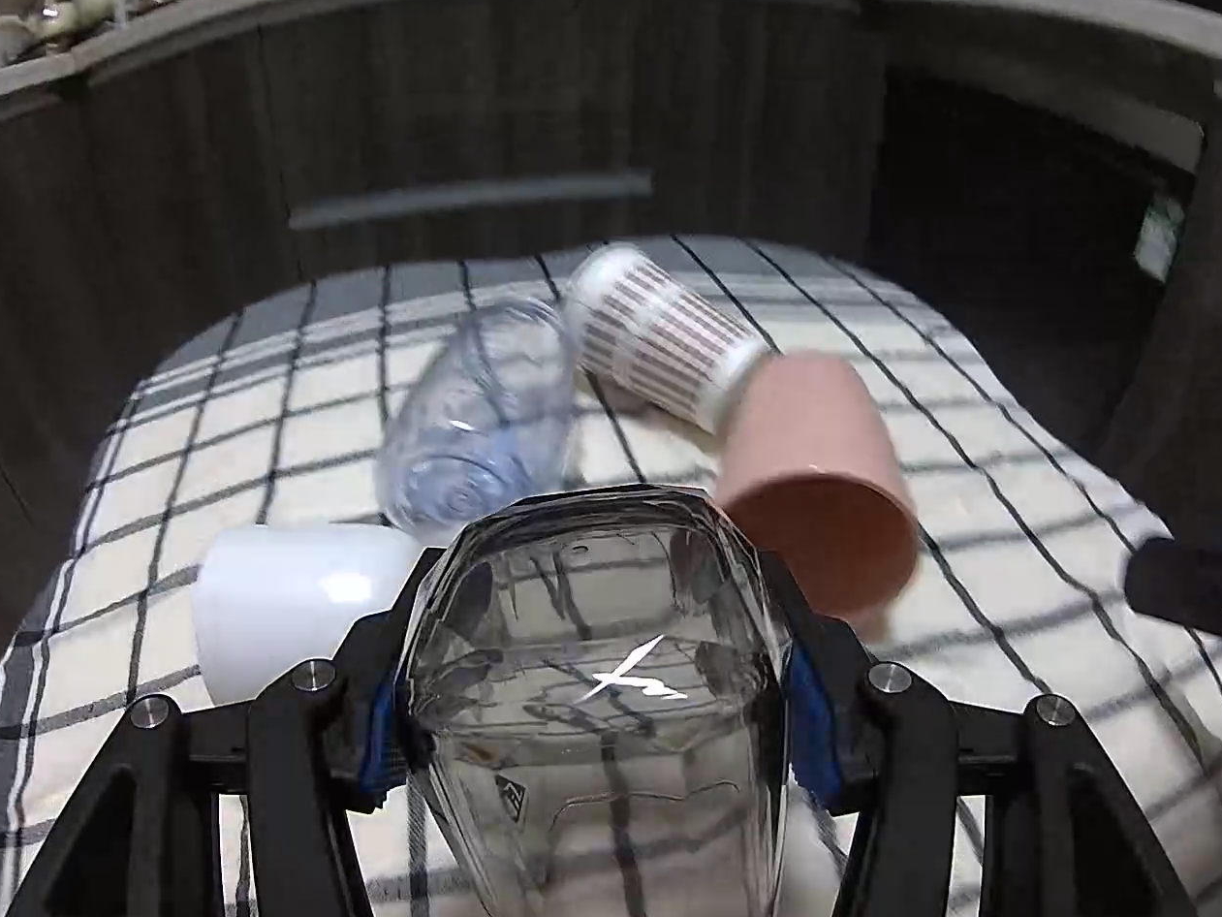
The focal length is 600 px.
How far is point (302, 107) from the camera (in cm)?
73.4
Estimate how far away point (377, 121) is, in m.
0.778
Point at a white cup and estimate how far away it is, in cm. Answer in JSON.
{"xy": [276, 595], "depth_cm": 13.3}
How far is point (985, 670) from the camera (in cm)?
17.3
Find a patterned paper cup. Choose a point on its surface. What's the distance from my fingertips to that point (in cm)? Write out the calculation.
Where the fingertips would meet: at (600, 566), depth ≈ 13.1 cm
Patterned paper cup: at (647, 333), depth ≈ 27.6 cm
Ahead = object depth - fingertip depth = 27.6 - 13.1 = 14.5 cm
Right of the fingertips ≈ 2.2 cm
Down from the fingertips ≈ -7.1 cm
Total distance = √(ahead² + right² + down²) = √(14.5² + 2.2² + (-7.1)²) = 16.3 cm
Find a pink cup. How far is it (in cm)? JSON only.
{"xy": [862, 552], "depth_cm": 18.4}
